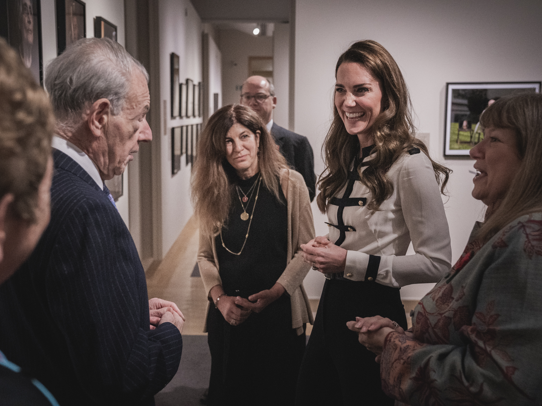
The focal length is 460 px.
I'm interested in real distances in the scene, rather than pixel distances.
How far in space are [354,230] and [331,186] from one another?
248 mm

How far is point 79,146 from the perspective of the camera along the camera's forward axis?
3.79ft

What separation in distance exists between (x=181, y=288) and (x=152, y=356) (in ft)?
12.9

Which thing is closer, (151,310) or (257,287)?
(151,310)

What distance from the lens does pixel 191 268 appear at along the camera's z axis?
5.78 m

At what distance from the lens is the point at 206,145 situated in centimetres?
244

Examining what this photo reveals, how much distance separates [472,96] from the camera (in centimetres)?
430

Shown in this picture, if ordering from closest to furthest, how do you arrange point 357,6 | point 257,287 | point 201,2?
point 257,287
point 357,6
point 201,2

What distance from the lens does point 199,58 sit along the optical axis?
9.46m

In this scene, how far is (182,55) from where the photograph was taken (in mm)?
7198

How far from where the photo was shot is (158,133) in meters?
5.55

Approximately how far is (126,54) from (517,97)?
38.7 inches

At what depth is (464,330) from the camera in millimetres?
1047

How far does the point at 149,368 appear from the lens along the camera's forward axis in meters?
1.12

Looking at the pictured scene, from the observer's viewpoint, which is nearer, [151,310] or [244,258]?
[151,310]

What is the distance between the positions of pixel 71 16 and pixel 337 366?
2791 millimetres

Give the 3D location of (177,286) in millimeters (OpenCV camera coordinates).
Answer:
(-1031, 916, 5068)

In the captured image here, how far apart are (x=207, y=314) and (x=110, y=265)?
1.49m

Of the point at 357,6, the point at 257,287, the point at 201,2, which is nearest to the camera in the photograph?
the point at 257,287

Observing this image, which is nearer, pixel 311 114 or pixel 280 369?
pixel 280 369

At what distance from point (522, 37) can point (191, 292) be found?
13.1ft

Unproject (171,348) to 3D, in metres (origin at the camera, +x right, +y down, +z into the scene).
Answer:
(-0.27, 0.39, 1.24)

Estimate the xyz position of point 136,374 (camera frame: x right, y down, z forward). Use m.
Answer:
(-0.32, 0.41, 1.09)
